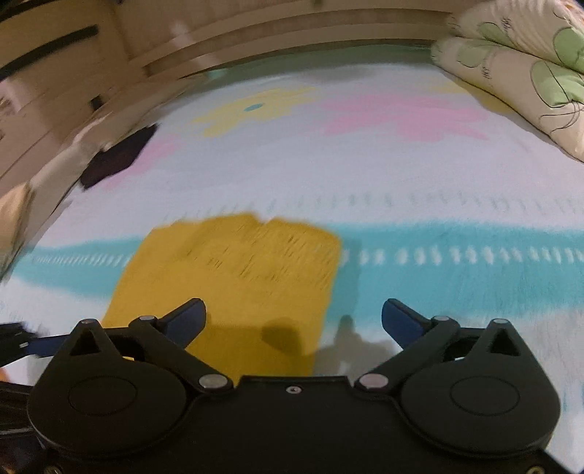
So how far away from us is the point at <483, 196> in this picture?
Its depth is about 0.244m.
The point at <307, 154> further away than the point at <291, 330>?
Yes
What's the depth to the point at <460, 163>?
Looks like 0.289m.
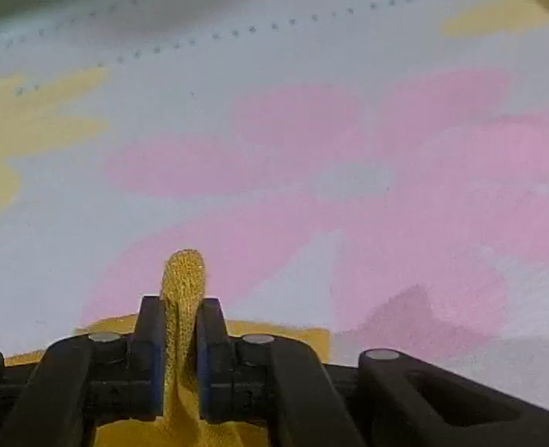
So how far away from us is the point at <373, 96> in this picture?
Its depth is about 0.328m.
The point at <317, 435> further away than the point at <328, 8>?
No
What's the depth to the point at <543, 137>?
Looks like 0.268m.
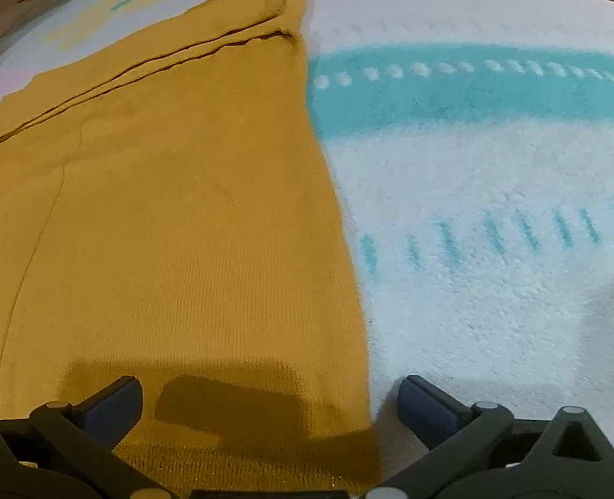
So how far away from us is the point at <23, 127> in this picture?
Its depth is about 0.316m.
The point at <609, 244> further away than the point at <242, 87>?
No
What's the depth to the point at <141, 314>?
Looks like 0.157m.
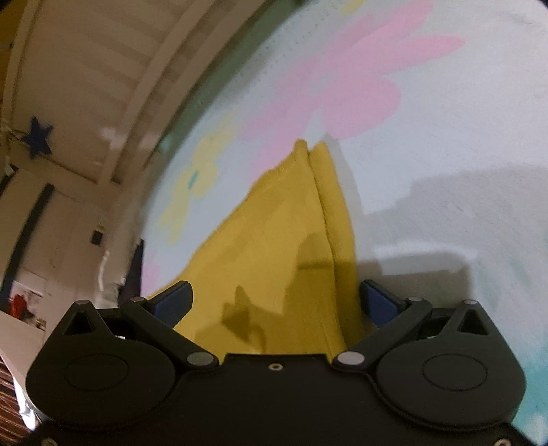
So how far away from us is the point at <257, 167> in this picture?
Its depth is about 0.275m.
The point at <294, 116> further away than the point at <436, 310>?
Yes
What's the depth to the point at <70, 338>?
Looks like 0.051m.
